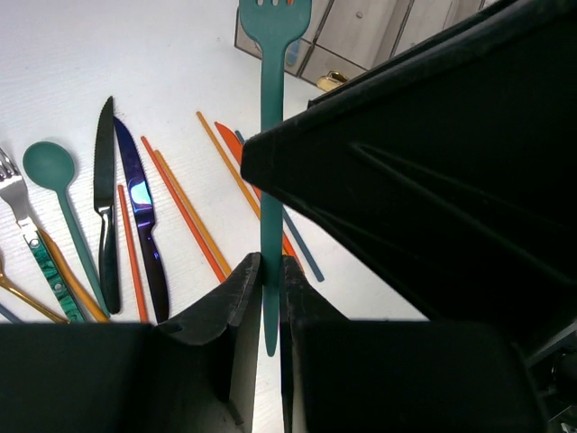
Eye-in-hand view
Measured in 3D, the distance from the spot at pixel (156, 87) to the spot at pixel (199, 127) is sixty-one millimetres.
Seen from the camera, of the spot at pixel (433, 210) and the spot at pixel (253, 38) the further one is the spot at pixel (253, 38).
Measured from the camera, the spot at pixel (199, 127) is three hundred seventy-five millimetres away.
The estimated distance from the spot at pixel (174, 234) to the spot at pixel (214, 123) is one hundred twenty-six millimetres.
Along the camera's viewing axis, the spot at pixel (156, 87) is three hundred sixty-nine millimetres out.
